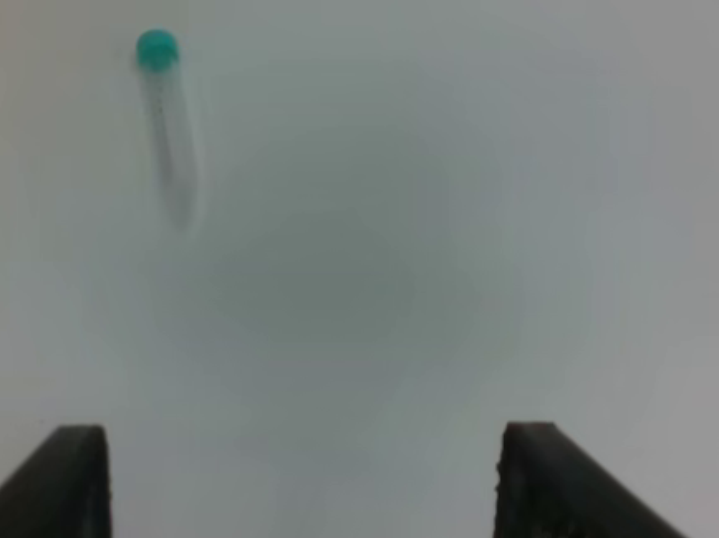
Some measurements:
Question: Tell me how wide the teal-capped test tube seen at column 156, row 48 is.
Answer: 0.7 in

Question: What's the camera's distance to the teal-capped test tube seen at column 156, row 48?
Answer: 18.7 in

